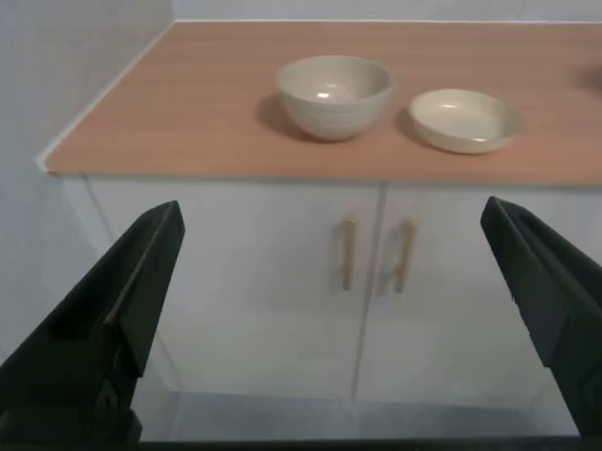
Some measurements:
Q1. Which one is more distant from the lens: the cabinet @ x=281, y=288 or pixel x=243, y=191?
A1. The cabinet @ x=281, y=288.

